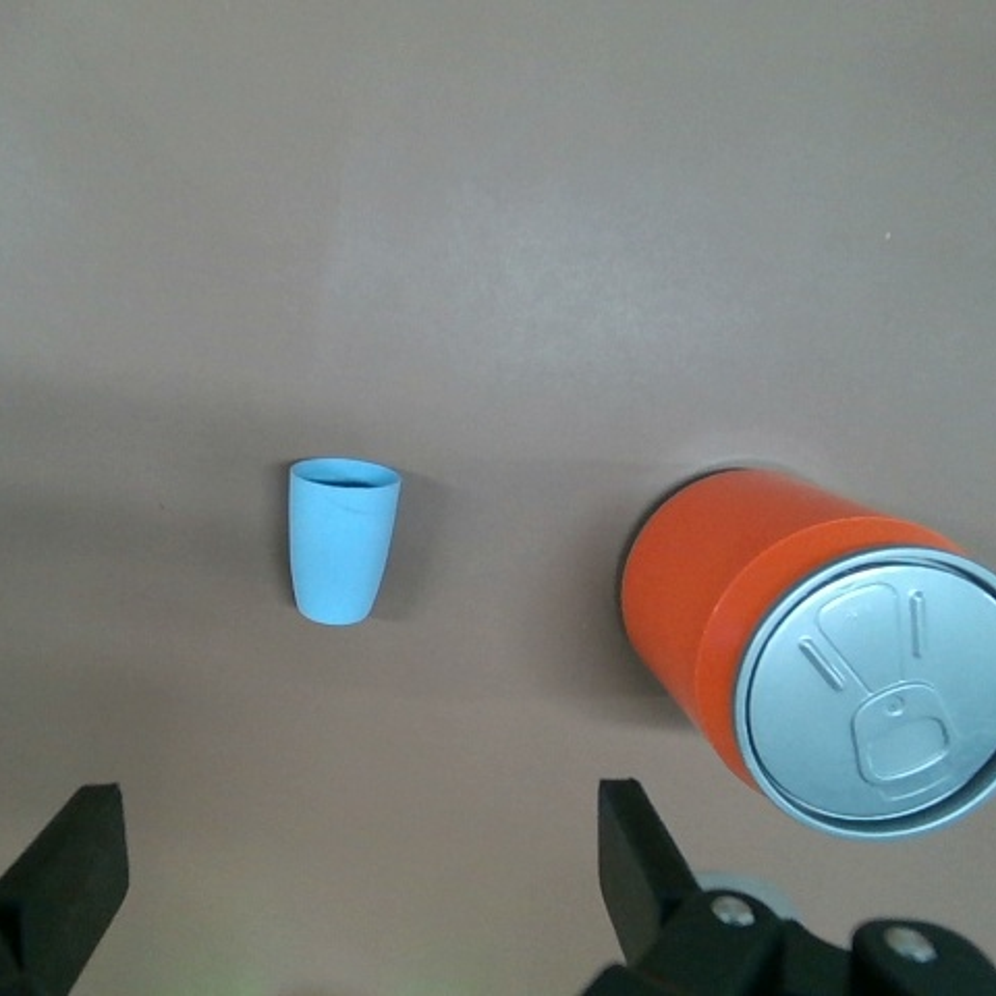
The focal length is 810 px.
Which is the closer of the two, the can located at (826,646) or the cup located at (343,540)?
It looks like the can is nearer.
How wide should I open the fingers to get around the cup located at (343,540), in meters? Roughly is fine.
Somewhere near 0.07 meters.
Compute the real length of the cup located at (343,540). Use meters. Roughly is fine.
I'd say 0.12 meters.
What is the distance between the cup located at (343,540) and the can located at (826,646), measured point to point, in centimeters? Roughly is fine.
That's roughly 29 centimeters.
